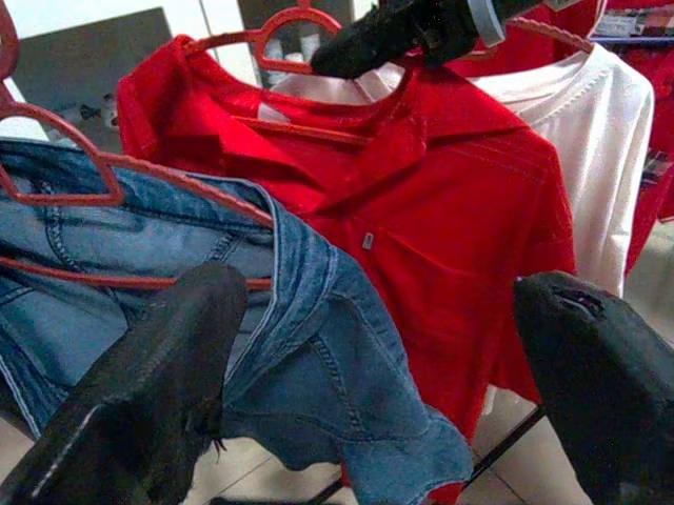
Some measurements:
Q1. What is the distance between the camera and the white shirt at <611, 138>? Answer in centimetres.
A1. 38.2

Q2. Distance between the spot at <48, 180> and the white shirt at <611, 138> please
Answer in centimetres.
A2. 44.5

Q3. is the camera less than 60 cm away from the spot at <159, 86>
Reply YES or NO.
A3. YES.

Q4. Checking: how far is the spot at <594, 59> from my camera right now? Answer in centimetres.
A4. 34.3

